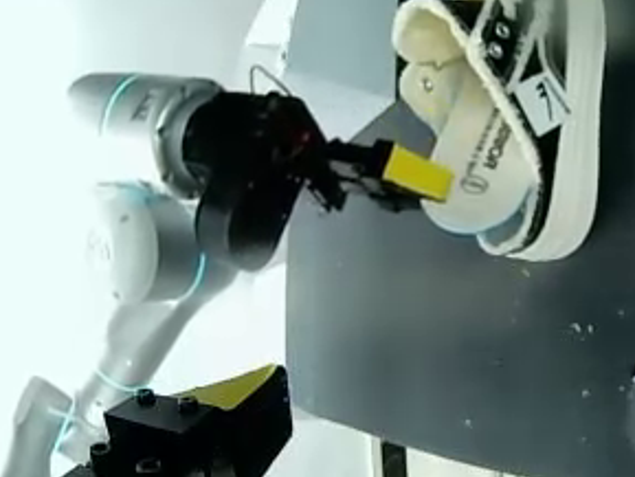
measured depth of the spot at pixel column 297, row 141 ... 0.29 m.
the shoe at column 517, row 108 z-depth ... 0.24 m.
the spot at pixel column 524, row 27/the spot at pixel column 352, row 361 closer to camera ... The spot at pixel column 524, row 27.
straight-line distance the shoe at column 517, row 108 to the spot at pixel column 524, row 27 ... 0.06 m.
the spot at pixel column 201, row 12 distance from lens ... 1.74 m.
